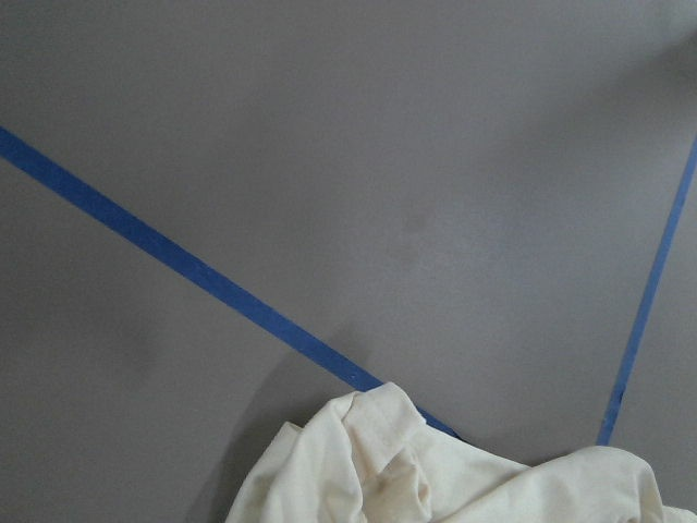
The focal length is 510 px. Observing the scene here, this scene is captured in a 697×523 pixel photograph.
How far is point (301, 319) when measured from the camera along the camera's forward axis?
0.24 metres

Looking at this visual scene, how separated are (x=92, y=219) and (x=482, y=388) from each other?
0.21 metres

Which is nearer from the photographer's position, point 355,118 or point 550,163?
point 355,118

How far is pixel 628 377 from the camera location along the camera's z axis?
0.33 metres

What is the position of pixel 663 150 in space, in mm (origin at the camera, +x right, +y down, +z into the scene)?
(232, -84, 371)

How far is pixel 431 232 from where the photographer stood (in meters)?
0.28

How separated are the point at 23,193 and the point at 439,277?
0.649ft

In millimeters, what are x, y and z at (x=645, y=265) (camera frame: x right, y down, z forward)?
(203, 0, 346)

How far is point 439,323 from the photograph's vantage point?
27.3cm

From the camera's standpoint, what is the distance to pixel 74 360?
202 mm

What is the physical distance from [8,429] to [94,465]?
1.34 inches

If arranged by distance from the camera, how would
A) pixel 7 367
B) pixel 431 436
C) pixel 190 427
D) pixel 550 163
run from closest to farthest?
1. pixel 7 367
2. pixel 190 427
3. pixel 431 436
4. pixel 550 163

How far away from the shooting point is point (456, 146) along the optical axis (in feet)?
0.96

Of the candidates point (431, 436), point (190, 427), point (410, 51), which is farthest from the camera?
point (410, 51)

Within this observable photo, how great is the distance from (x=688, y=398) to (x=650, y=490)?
8.5 cm

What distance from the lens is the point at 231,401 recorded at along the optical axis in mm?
224

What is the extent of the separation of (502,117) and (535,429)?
0.19m

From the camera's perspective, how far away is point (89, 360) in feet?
0.67

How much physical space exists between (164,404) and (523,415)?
7.62 inches

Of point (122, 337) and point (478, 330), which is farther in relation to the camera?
point (478, 330)

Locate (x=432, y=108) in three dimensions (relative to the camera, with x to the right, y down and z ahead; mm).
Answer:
(48, -90, 291)

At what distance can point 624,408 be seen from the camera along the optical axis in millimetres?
320

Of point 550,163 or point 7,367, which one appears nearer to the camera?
point 7,367
